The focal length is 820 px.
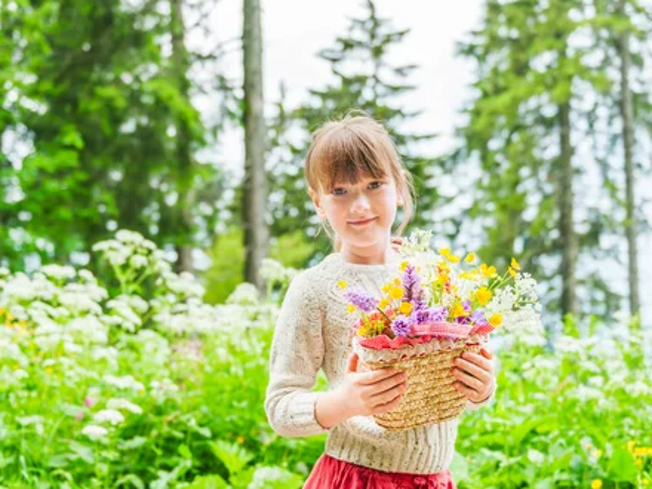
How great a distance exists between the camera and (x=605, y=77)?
367 inches

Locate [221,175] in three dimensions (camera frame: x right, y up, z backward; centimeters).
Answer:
(-170, 112, -1337)

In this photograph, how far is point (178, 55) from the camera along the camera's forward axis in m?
8.97

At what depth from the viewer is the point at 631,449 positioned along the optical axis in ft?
10.8

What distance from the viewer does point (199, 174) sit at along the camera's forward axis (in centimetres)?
932

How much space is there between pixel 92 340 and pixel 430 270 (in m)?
2.59

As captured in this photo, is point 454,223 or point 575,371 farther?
point 454,223

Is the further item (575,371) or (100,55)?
(100,55)

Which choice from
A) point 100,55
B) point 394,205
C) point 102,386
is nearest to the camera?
point 394,205

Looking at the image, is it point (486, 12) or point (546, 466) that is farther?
point (486, 12)

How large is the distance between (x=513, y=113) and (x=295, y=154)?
272 cm

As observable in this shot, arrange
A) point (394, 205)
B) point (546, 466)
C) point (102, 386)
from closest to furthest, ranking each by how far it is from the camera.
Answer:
1. point (394, 205)
2. point (546, 466)
3. point (102, 386)

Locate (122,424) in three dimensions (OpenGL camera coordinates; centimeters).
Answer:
(-89, -78, -358)

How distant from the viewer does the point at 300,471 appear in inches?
137

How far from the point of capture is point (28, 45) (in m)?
10.8

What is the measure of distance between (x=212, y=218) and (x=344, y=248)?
9700mm

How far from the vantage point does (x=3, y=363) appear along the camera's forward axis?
3.81 meters

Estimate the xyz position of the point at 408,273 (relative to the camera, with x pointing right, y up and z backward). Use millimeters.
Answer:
(139, -49, -1393)

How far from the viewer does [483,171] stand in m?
10.7

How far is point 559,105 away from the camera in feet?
32.5

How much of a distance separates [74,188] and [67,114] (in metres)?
0.92

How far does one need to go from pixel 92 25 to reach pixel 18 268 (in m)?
3.05

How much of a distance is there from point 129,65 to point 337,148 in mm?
8114
